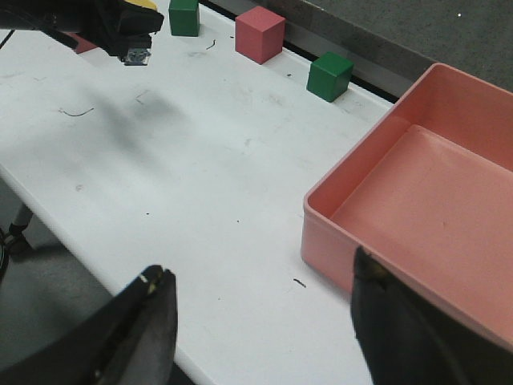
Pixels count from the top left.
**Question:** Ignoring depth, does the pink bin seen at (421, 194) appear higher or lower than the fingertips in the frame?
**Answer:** In the frame, the pink bin seen at (421, 194) appears higher than the fingertips.

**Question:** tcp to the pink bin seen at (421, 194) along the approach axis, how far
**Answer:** Around 37.2 cm to go.

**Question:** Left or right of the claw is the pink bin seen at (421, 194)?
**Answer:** The pink bin seen at (421, 194)? right.

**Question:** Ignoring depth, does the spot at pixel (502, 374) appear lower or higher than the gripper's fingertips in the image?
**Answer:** In the image, the spot at pixel (502, 374) appears lower than the gripper's fingertips.

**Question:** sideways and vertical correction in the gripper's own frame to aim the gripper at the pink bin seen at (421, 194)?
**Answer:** It's 20.7 cm to the right and 12.0 cm down in the gripper's frame.

